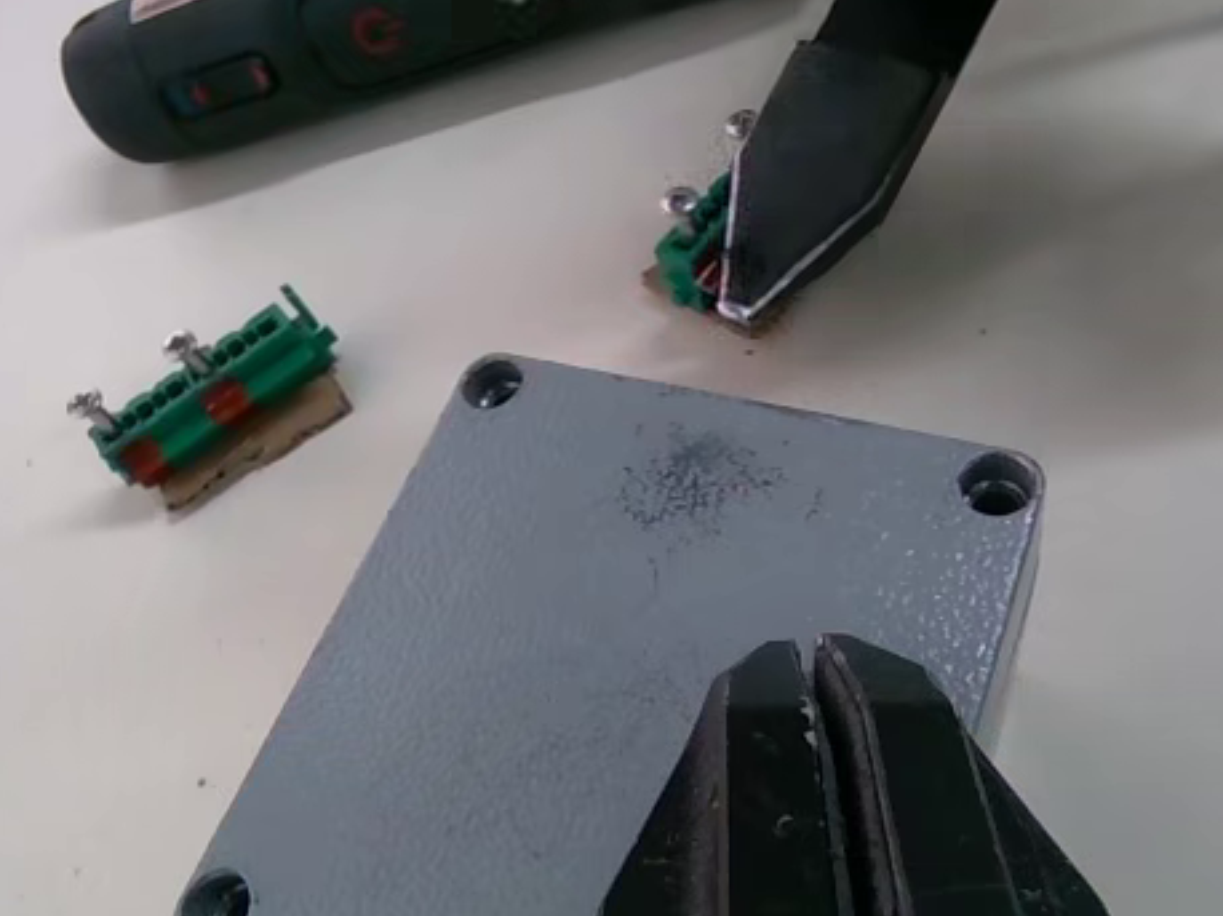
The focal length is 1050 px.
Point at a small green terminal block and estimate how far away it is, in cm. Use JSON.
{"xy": [236, 380], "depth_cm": 20.2}
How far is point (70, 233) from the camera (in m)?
0.26
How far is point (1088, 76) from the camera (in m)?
0.21
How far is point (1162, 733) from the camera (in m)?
0.15
